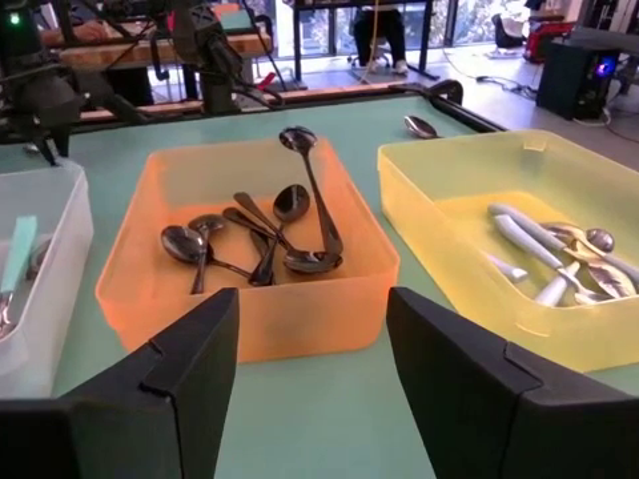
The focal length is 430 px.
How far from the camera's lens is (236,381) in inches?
11.23

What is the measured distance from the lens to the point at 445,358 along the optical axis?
0.080m

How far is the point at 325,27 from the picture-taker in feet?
14.980

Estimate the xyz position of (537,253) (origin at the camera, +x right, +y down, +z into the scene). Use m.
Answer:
(0.187, 0.012, 0.389)

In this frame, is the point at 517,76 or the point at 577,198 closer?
the point at 577,198

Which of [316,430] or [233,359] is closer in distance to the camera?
[233,359]

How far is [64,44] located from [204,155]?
1.720m

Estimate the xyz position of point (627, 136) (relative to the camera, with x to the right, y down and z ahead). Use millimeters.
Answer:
(2437, -819, 3616)

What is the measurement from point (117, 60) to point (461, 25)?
448.3cm

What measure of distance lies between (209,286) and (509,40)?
235.81 inches

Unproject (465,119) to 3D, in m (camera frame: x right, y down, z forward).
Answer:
(0.253, -0.210, 0.777)

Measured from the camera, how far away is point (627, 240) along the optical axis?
1.375ft

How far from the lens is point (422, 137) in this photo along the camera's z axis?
0.674 meters

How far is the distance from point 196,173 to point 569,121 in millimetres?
4135

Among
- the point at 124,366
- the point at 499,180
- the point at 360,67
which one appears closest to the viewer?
the point at 124,366

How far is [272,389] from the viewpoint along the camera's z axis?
28.1cm

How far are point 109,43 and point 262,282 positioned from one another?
6.054 feet

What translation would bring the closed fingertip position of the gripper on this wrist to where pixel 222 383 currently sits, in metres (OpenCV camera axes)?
(-0.021, 0.010, -0.025)

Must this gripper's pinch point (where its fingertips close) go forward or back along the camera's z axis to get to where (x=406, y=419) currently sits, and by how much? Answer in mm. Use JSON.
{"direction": "forward", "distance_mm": 157}

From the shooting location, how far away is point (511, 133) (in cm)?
50.8

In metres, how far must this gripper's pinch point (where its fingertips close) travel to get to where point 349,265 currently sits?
0.283

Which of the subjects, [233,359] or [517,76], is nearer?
[233,359]

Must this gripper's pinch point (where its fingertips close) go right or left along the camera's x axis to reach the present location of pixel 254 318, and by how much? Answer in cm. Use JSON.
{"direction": "left", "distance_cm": 4.2}

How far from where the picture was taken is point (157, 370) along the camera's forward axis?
0.062 m

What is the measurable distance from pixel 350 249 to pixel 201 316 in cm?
31.1

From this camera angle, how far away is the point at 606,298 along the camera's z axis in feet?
1.159

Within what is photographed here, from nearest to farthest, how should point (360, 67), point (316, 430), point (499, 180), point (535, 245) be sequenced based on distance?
point (316, 430) → point (535, 245) → point (499, 180) → point (360, 67)
